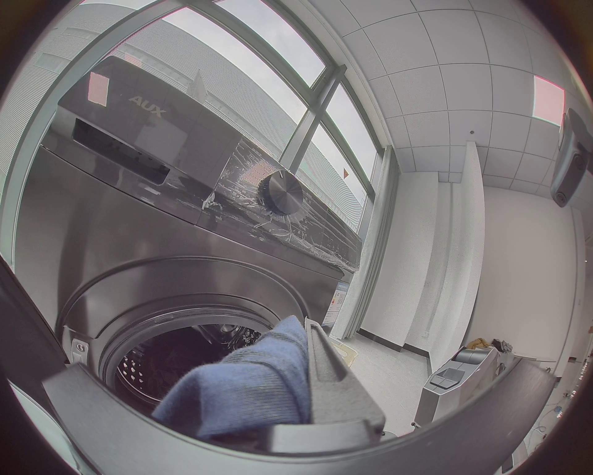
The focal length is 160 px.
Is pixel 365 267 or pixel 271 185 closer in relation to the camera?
pixel 271 185

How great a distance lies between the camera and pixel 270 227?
0.663ft

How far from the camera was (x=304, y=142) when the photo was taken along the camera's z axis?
1.065 m

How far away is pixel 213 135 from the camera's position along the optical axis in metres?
0.142

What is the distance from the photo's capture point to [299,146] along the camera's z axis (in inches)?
41.14

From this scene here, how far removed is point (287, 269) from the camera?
0.240 meters

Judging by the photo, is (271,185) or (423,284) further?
(423,284)

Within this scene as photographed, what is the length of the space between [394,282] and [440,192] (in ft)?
5.719

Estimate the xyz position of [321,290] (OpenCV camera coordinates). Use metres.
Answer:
(0.048, 0.108, 0.308)

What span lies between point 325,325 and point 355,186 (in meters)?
1.937

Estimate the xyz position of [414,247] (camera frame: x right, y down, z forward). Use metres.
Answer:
(1.751, 0.167, 2.061)

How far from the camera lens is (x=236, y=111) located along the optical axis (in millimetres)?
842

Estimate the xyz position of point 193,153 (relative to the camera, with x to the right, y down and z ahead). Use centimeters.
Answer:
(-10.0, -8.0, 12.8)

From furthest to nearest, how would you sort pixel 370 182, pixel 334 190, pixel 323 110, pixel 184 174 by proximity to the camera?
pixel 370 182, pixel 334 190, pixel 323 110, pixel 184 174

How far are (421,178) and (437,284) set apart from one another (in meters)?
1.749

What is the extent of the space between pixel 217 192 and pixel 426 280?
276.5 cm

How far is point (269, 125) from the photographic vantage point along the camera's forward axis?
103.1cm

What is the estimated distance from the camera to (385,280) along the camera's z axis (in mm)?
2176

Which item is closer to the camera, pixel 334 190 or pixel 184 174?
pixel 184 174

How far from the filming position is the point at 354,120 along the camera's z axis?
1649 mm

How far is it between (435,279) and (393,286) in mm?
667

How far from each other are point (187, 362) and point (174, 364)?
3.7 centimetres

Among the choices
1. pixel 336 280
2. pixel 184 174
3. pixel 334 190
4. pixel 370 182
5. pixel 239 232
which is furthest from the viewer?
pixel 370 182
